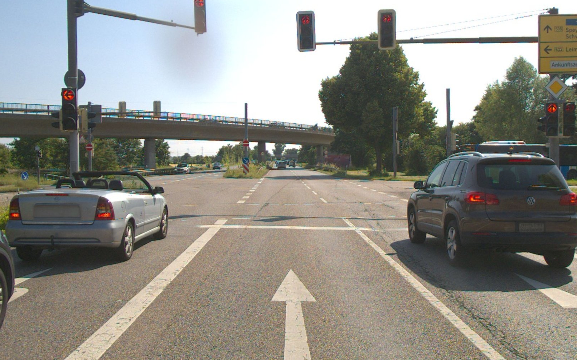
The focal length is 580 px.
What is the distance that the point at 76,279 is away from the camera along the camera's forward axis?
7.52 metres

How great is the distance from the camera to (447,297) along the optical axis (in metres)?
6.43

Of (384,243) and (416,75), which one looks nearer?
(384,243)

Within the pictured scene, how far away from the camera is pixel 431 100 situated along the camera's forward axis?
64188mm

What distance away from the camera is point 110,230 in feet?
27.3

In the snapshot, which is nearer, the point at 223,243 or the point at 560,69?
the point at 223,243

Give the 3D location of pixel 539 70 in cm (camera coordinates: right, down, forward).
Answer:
(878, -367, 2005)

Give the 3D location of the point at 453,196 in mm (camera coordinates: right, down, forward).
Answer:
(2559, 251, 8960)

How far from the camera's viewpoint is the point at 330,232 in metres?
12.6

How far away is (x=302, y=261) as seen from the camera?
871 centimetres

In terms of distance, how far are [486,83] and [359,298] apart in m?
56.0

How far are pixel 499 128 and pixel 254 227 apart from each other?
154ft

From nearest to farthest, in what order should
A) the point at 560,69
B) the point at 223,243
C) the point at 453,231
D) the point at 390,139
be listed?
the point at 453,231 < the point at 223,243 < the point at 560,69 < the point at 390,139

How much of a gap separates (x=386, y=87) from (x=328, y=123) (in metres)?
8.75

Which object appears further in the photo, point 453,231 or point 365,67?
point 365,67

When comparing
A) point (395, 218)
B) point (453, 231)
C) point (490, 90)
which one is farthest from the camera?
point (490, 90)

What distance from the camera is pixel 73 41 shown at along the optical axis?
16.2 meters

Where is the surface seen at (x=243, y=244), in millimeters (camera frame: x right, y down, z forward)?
(-816, 1117, 10502)

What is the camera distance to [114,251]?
28.9 ft

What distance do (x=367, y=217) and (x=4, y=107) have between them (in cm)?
5419

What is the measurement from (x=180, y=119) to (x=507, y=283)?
74698mm

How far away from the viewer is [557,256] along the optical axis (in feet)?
29.1

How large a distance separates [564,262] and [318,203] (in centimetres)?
1297
